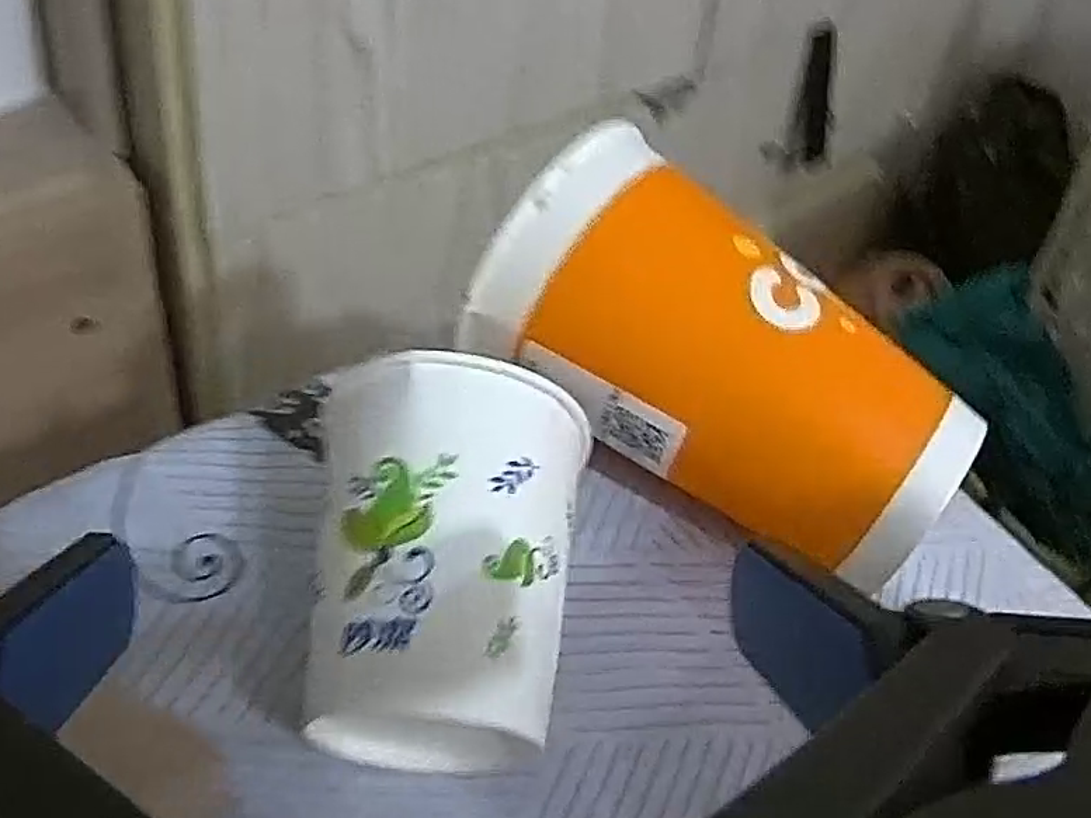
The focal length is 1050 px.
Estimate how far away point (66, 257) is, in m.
0.554
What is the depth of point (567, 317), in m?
0.271
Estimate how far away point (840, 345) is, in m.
0.258
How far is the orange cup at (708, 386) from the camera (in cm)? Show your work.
Real size: about 6.8 cm
Endpoints: (653, 470), (792, 261)
Apparent size = sqrt((792 - 653)^2 + (470 - 261)^2) = 251 px
Distance = focal length * real size / apparent size = 1050 * 6.8 / 251 = 28.4 cm
